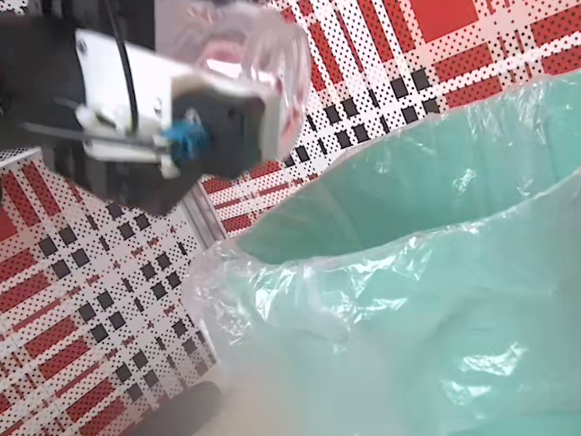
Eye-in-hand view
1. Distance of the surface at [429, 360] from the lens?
about 8.2 inches
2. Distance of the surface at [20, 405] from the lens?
about 30.6 inches
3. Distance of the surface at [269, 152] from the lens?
about 10.2 inches
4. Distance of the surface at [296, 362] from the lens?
about 9.3 inches
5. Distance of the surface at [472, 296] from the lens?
about 7.4 inches
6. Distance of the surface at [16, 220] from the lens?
about 31.7 inches
